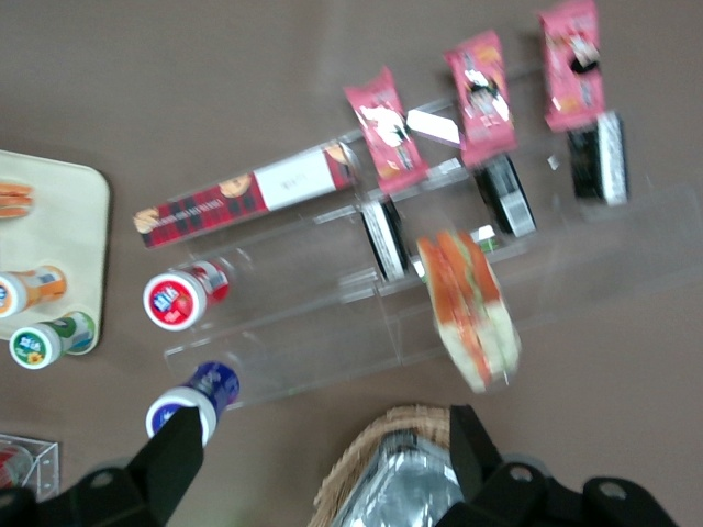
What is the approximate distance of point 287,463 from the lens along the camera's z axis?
1.999ft

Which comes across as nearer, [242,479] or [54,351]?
[54,351]

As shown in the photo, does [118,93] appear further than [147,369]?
No

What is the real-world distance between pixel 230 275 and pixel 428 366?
11.16 inches

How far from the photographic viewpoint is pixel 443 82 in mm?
507

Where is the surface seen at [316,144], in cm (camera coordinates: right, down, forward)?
(-5.0, -15.1, 53.2)

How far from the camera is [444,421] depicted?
0.546 metres

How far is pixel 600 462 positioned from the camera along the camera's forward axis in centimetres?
56.4

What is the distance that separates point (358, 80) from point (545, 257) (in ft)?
1.048

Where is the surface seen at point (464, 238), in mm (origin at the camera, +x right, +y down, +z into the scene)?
(94, -22, 368)

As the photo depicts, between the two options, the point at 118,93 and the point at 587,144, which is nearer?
the point at 587,144

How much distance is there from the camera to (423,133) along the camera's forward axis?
516 millimetres

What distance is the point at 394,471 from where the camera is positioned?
52.5 centimetres

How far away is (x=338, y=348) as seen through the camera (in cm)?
57.0

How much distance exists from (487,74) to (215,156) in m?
0.341

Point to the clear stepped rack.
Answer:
(331, 328)

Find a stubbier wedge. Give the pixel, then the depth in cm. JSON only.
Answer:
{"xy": [470, 305], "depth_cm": 30.1}

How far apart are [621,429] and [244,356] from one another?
0.514 m

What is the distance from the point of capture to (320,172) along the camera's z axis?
0.426 metres
